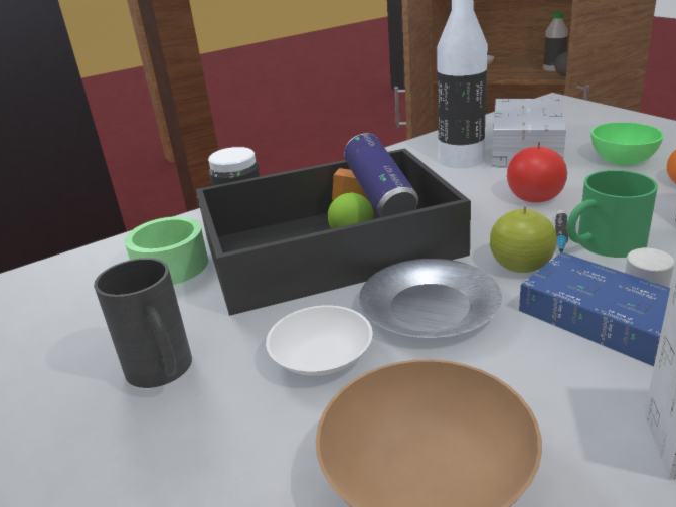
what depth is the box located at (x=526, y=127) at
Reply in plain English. The box located at (x=526, y=127) appears at a camera distance of 964mm.
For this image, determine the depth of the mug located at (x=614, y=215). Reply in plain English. The estimated depth of the mug located at (x=614, y=215) from the camera is 709mm.
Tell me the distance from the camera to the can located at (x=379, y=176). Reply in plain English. Measured from the camera, the can located at (x=379, y=176) is 754mm away.
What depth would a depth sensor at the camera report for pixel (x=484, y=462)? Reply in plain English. Relative to the camera, pixel (x=484, y=462) sits at a depth of 486mm.
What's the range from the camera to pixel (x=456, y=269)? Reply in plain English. In camera coordinates, pixel (x=456, y=269) has a depth of 717mm.
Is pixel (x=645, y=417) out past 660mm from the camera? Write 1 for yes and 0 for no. 0
